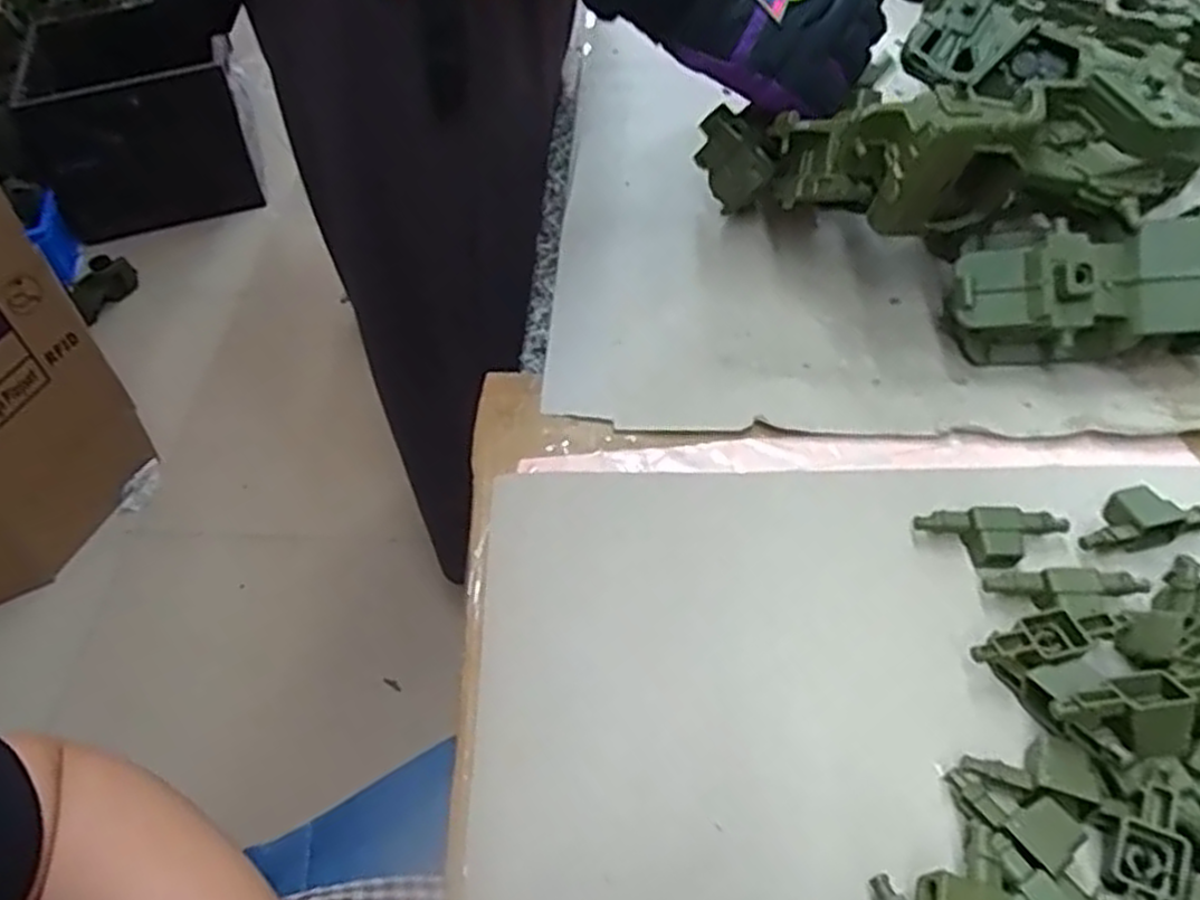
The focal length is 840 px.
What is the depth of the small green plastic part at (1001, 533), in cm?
40.2
